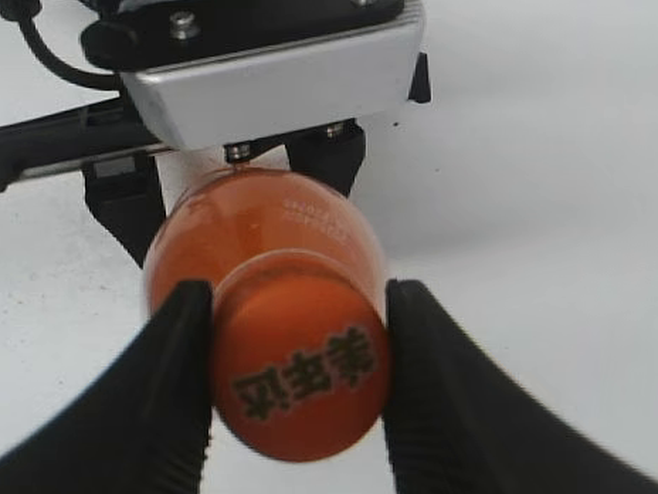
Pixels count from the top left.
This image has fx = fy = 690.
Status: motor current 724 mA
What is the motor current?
724 mA
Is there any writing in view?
Yes, there is.
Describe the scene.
A bottle with an orange cap bearing dark Chinese characters is seen end-on, with dark gripper fingers on either side of the cap. Above it is another mechanical device with a silver body, black parts and a black cable. The background is a plain white surface.
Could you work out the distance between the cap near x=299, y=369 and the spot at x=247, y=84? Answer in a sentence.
A straight line from the cap near x=299, y=369 to the spot at x=247, y=84 would be 7.6cm long.
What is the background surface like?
A plain white surface
